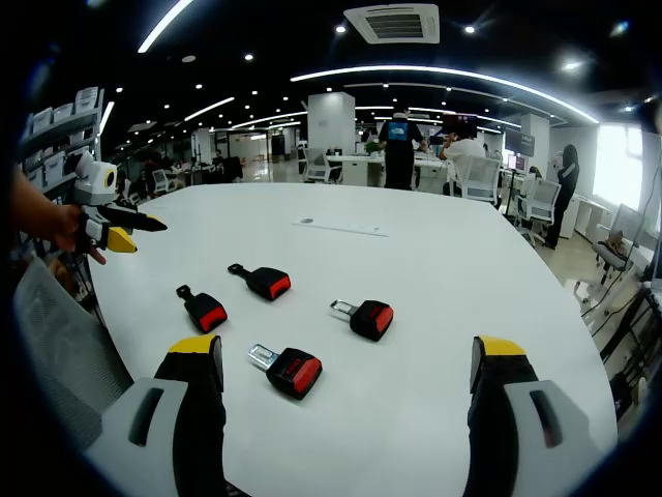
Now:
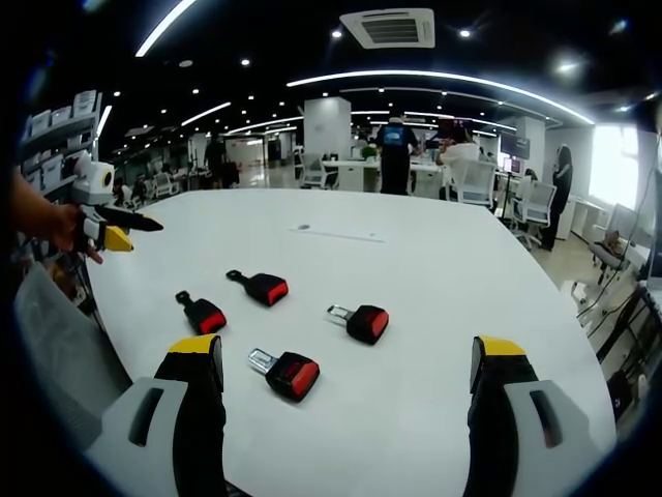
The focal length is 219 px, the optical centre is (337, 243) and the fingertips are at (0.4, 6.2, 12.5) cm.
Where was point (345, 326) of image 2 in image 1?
[349, 322]
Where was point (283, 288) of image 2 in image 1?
[286, 282]
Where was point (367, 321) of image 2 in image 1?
[371, 317]
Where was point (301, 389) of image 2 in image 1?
[302, 387]
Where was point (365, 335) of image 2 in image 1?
[369, 331]
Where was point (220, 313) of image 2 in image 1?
[221, 307]
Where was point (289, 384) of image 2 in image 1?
[290, 382]
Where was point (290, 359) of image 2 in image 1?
[291, 356]
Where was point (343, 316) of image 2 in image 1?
[347, 311]
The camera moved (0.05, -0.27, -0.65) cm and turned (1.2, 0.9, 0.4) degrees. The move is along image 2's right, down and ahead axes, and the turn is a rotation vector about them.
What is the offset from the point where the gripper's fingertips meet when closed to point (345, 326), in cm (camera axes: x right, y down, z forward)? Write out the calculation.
In image 1: (349, 322)
Lens distortion: small
With the camera's turn undone = (349, 322) rotated by (-1.2, -0.9, -0.4) degrees = (346, 327)
Shift in x = 346 − 345 = 1 px, too small to triangulate
Depth by eye ≈ 28.8 cm
Right of the camera ≈ 1.1 cm
Down from the camera ≈ 11.6 cm
From the fingertips = (right, down, depth) − fingertips = (1.1, 11.6, 28.8) − (0.4, 6.2, 12.5) = (0.7, 5.4, 16.3) cm
Is that point where the fingertips would close? no
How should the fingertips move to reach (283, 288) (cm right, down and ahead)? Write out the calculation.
In image 1: (286, 282)
Lens distortion: small
With the camera's turn undone = (286, 282) rotated by (-1.2, -0.9, -0.4) degrees = (282, 287)
Shift in x = 282 − 283 = -1 px, too small to triangulate
Depth by eye ≈ 36.6 cm
Right of the camera ≈ -9.4 cm
Down from the camera ≈ 7.8 cm
From the fingertips = (right, down, depth) − fingertips = (-9.4, 7.8, 36.6) − (0.4, 6.2, 12.5) = (-9.8, 1.6, 24.1) cm
Is that point where the fingertips would close? no
